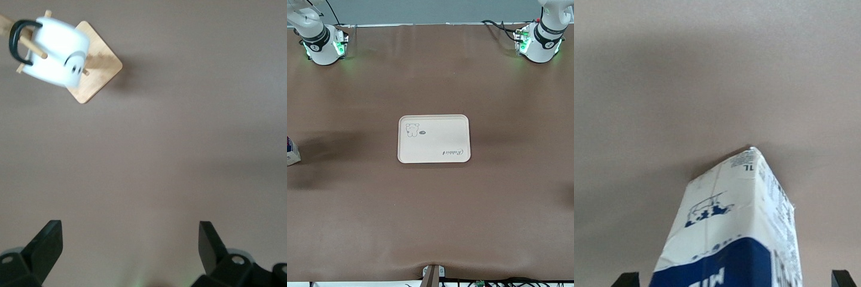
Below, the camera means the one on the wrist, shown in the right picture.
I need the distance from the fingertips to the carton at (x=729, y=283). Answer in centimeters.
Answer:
Roughly 2.7 cm.
